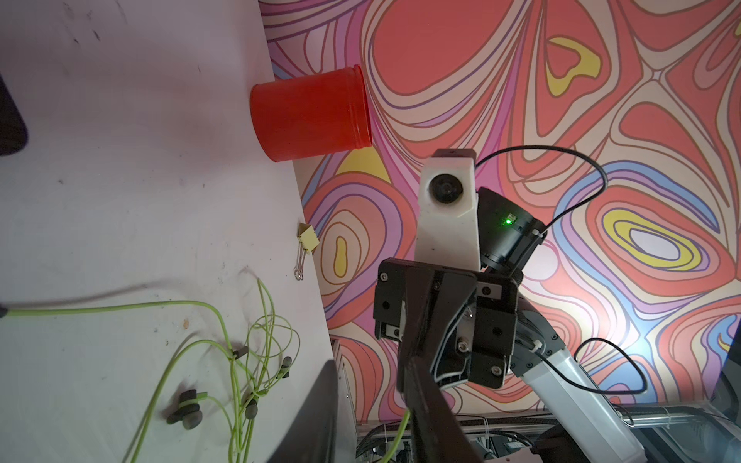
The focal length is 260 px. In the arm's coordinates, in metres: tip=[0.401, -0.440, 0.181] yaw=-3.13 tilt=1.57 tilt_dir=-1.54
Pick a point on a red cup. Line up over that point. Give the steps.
Red cup: at (310, 113)
Spot straight below the gripper: left of the image
Offset right in the image: about -0.079 m, after correcting for the viewing angle (in raw pixels, the point is right of the landing spot)
Offset up in the image: about 0.313 m
Image right, in the arm's axes = (cos(yaw), sin(yaw)) = (cos(-3.13), sin(-3.13)) = (-1.000, -0.012)
Image up, in the arm's axes = (-sin(yaw), cos(yaw)) = (0.012, -1.000)
Move = offset right * image right + offset up * image up = -0.079 * (-1.000, -0.012) + 0.313 * (0.012, -1.000) = (0.083, -0.312) m
Goal = tip + move = (0.401, -0.440) + (0.083, -0.312) = (0.484, -0.752) m
Distance to move = sqrt(0.083^2 + (-0.312)^2) = 0.323 m
Already lined up (within 0.02 m)? 0.323 >= 0.02, so no
